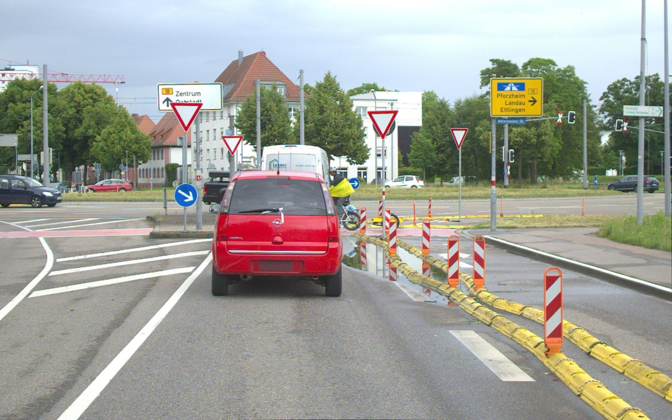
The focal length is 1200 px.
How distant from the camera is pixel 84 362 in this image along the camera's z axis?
9827 millimetres

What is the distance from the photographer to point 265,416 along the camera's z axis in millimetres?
7567

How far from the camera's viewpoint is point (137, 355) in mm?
10193

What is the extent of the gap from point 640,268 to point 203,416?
42.6 ft

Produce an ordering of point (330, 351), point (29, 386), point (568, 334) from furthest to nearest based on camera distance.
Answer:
1. point (568, 334)
2. point (330, 351)
3. point (29, 386)

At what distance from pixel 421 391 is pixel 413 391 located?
0.23 feet

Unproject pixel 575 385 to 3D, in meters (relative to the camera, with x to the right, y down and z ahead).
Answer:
(1.77, 1.30, 8.77)

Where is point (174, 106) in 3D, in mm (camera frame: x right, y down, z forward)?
(-4502, -2793, 33832)

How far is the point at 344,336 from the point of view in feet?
37.5

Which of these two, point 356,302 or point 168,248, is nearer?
point 356,302

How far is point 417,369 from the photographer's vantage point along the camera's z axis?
9521 mm

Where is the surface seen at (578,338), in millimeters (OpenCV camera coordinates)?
(2304, 1241, 11309)

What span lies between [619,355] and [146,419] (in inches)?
169

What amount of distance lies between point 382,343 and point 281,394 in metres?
2.61

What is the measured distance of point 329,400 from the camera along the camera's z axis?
8.13 meters

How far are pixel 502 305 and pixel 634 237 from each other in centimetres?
1242

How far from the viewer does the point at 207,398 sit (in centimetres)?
817

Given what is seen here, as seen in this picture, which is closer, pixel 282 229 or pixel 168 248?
pixel 282 229

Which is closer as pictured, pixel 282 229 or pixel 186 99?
pixel 282 229

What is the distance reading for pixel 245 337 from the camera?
11.3 meters

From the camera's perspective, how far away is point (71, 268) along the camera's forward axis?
20182 millimetres

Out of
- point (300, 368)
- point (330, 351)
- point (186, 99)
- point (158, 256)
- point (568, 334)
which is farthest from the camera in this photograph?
point (186, 99)

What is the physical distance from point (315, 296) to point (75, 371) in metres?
6.29
